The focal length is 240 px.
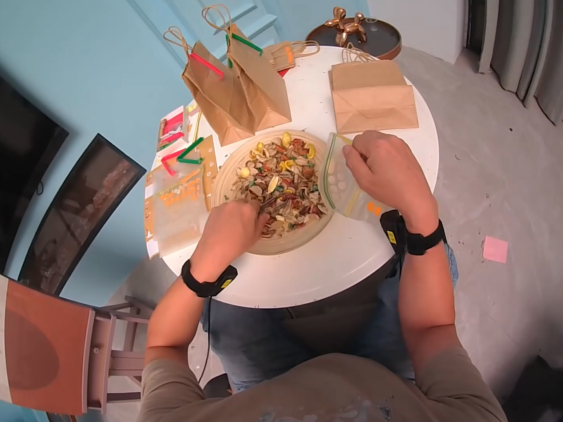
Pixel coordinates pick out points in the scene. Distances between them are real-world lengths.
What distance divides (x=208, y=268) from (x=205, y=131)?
1.775 feet

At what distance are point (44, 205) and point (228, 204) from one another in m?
1.151

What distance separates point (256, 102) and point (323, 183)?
31.8cm

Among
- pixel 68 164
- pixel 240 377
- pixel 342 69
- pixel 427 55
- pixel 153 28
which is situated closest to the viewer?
pixel 240 377

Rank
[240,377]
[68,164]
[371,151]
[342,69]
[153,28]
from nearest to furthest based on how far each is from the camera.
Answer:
[371,151] → [240,377] → [342,69] → [153,28] → [68,164]

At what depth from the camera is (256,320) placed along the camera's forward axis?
1.753ft

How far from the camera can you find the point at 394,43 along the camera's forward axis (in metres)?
0.917

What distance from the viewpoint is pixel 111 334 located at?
712 mm

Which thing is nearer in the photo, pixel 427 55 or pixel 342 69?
pixel 342 69

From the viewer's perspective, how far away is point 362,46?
0.962 metres

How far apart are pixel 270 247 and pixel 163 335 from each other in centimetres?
27.1

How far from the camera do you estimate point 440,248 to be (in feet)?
0.931

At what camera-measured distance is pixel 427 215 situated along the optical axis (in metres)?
0.274

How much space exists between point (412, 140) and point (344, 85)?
0.240m

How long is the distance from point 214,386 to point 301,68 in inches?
41.80

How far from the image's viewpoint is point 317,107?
0.618 meters

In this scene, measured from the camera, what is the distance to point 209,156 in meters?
0.677

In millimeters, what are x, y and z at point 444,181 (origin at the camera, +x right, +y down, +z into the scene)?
(792, -128, 965)

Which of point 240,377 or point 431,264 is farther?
point 240,377

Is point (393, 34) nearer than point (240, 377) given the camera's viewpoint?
No

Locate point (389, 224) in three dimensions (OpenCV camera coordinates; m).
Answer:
(0.160, 0.022, 0.334)

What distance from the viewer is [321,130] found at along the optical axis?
581mm

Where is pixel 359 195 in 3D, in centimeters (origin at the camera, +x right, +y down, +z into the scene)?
(11.0, -2.0, 32.9)
